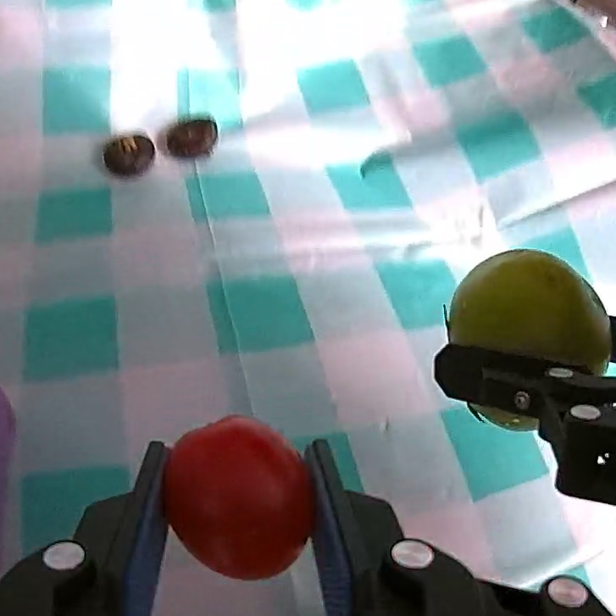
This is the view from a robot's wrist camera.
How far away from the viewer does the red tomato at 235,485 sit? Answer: 10.1 cm
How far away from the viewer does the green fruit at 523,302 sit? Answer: 14.5 cm
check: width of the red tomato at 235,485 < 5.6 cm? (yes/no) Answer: yes
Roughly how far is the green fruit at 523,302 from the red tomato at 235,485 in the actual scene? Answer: 10.6 cm
